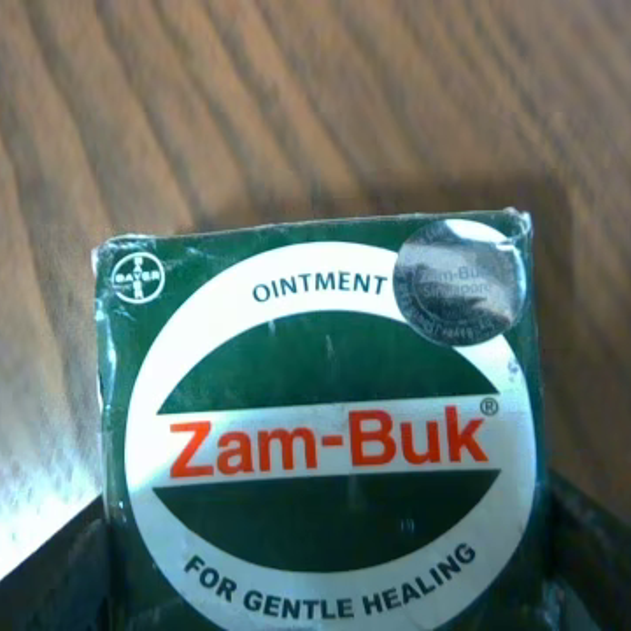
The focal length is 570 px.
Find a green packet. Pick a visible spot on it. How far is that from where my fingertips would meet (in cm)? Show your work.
Where the fingertips would meet: at (314, 521), depth ≈ 9.5 cm
Green packet: at (323, 393), depth ≈ 7.6 cm
Forward = object depth - fingertip depth = 7.6 - 9.5 = -1.9 cm
Right of the fingertips ≈ 0.1 cm
Down from the fingertips ≈ -2.4 cm
Total distance = √(forward² + right² + down²) = √((-1.9)² + 0.1² + (-2.4)²) = 3.1 cm
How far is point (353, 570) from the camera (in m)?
0.07
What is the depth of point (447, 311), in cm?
7.8
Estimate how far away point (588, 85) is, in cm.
10.2
